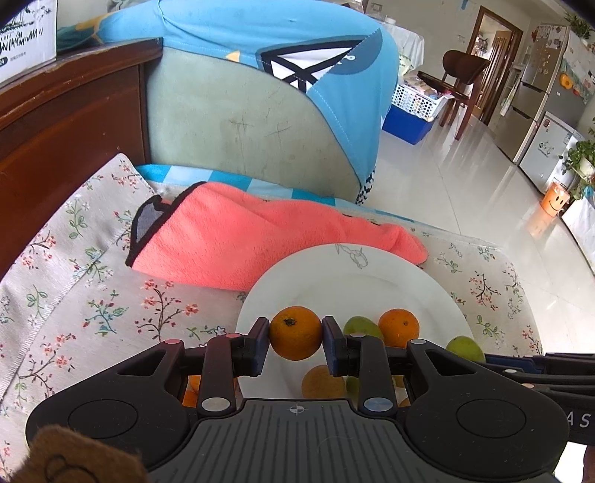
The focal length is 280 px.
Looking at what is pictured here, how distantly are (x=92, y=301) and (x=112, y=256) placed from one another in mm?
55

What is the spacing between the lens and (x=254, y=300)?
20.4cm

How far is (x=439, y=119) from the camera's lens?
2211 millimetres

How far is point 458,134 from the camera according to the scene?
198.2 centimetres

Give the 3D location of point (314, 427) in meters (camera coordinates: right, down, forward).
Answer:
(0.004, 0.037, 0.052)

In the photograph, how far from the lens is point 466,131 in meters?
2.466

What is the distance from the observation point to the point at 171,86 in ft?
0.950

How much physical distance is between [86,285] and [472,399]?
276 millimetres

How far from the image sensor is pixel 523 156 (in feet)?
6.711

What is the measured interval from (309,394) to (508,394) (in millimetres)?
127

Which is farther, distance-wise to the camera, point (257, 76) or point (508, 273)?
point (508, 273)

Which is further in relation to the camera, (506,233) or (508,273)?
(506,233)

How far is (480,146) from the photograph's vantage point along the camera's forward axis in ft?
7.184

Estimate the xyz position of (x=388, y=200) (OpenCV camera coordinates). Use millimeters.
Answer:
(345, -214, 1011)

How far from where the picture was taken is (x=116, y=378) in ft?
0.203

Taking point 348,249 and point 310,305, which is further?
point 348,249

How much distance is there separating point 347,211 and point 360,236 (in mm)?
67

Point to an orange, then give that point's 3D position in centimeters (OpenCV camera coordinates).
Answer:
[295,332], at (-0.1, 3.7, 13.2)
